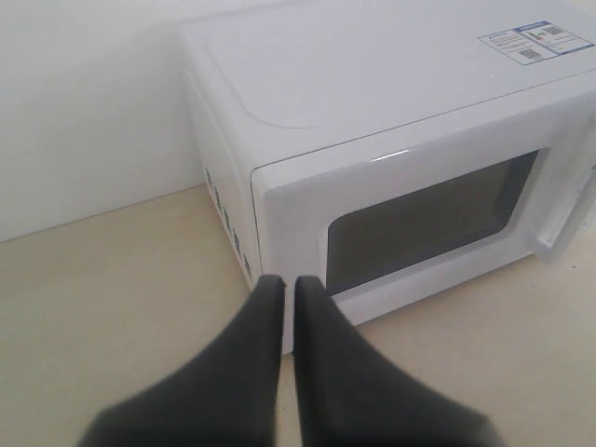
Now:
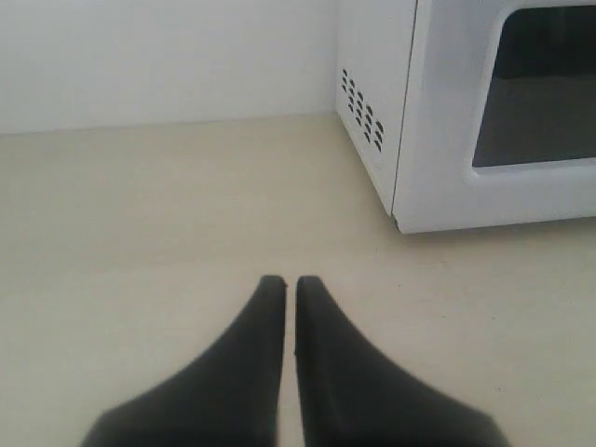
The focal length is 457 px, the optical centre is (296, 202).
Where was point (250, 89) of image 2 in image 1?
[117, 187]
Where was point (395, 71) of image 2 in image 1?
[249, 241]
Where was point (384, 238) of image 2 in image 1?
hidden
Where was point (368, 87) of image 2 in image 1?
[230, 216]
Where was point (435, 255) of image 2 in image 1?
hidden
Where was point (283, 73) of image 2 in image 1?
[148, 167]
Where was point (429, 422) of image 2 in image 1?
on the gripper
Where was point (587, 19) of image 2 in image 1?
[389, 208]
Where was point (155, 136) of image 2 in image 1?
[28, 256]
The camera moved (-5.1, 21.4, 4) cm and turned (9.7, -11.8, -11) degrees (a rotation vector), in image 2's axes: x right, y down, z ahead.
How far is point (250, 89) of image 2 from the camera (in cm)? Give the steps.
Match in image 1: (117, 187)
Lens distortion: small
Without the rotation = (117, 187) rotated by (-9.7, 11.8, 11) degrees = (217, 240)
Parallax in y = 240 − 89 = 151 px
Pixels from centre = 240 − 202 = 38 px
Depth = (focal length × move down − pixels from centre × move ahead) ÷ parallax = (457 × 21.4 − 38 × 4) ÷ 151 = (9779.8 − 152) ÷ 151 = 9627.8 ÷ 151 = 63.8 cm
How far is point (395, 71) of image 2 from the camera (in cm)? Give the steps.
Match in image 1: (249, 241)
Lens distortion: small
Without the rotation = (249, 241) rotated by (-9.7, 11.8, 11) degrees = (329, 320)
Parallax in y = 320 − 71 = 249 px
Pixels from centre = 320 − 202 = 118 px
Depth = (focal length × move down − pixels from centre × move ahead) ÷ parallax = (457 × 21.4 − 118 × 4) ÷ 249 = (9779.8 − 472) ÷ 249 = 9307.8 ÷ 249 = 37.4 cm
